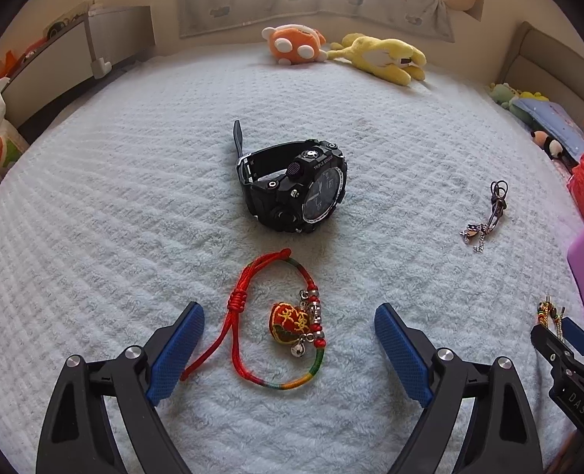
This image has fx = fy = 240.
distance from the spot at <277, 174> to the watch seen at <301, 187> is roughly fifty-eight millimetres
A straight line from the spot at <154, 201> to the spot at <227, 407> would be one hundred forty-nine millimetres long.
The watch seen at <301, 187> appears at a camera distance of one hundred twenty-three millimetres.
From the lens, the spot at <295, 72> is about three hundred sixty millimetres away.
